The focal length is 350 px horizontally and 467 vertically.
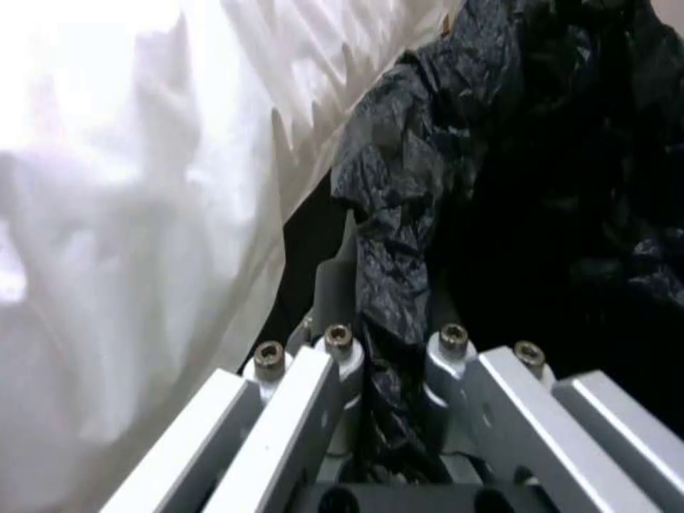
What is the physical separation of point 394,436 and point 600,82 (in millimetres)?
154

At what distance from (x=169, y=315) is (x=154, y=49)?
0.12 meters

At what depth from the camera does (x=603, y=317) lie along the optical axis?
7.56 inches

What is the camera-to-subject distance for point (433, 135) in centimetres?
13.6

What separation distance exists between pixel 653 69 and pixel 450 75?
0.10 meters

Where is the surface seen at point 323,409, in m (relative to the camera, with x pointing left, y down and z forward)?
(0.004, 0.029, 0.088)

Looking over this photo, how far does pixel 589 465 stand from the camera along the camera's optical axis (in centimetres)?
6.2

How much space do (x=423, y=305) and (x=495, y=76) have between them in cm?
8.2

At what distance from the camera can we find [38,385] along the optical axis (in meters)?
0.15

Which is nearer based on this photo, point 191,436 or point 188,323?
point 191,436

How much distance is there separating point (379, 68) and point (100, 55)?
41.4cm

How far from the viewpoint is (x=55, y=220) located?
152mm

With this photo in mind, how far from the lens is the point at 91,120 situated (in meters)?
0.17

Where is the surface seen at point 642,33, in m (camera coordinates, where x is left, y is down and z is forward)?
(-0.132, -0.073, 0.151)

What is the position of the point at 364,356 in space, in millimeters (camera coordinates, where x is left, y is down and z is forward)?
(-7, 23, 107)

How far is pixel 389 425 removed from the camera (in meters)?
0.10

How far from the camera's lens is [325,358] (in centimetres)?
9.3

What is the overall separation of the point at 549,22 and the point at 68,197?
0.723ft

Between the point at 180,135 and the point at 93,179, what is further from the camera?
the point at 180,135

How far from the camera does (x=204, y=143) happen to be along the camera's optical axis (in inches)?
8.67

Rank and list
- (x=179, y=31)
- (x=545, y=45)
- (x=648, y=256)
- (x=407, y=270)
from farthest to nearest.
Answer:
1. (x=179, y=31)
2. (x=648, y=256)
3. (x=545, y=45)
4. (x=407, y=270)

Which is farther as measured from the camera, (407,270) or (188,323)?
(188,323)

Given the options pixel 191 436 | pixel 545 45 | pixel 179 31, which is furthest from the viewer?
pixel 179 31
